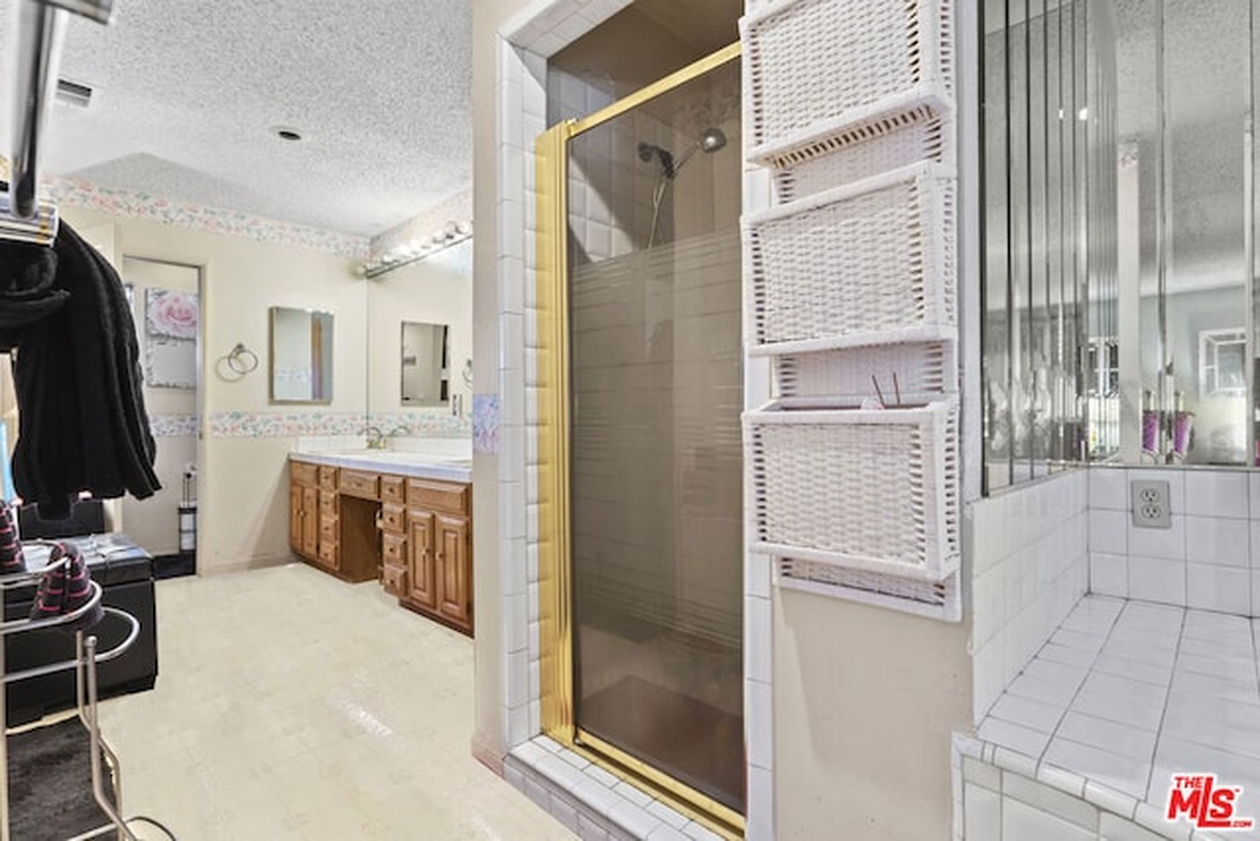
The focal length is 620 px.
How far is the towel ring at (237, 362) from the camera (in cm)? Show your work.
Edge pixels: (220, 378), (253, 350)
Physical size ≈ 31.4 cm
Size in pixels = √((253 − 220)² + (378 − 350)²) = 43 px
Distance from the camera = focal length × physical size / size in pixels = 620 × 31.4 / 43 = 452.7 cm
